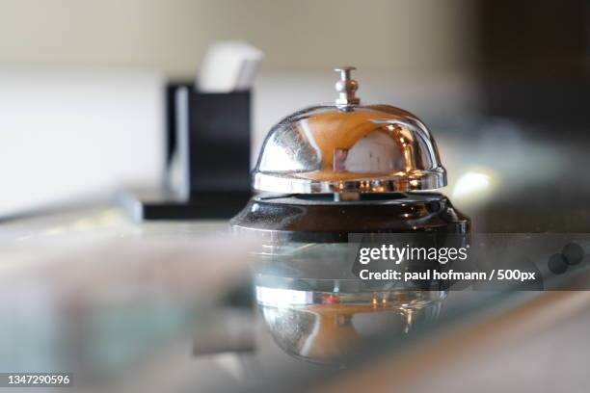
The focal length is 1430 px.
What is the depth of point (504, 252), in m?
0.476
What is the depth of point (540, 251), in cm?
47.8
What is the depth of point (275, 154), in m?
0.508
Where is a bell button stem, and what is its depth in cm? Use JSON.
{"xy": [346, 87], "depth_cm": 51.0}
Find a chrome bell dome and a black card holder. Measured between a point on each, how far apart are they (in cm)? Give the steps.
Chrome bell dome: at (349, 149), depth ≈ 49.1 cm
Black card holder: at (201, 157), depth ≈ 73.4 cm
Offset in the image plane ≈ 6.7 cm
Depth offset = 73.4 − 49.1 = 24.3 cm
Distance = √(offset in the image plane² + depth offset²) = √(6.7² + 24.3²) = 25.2 cm
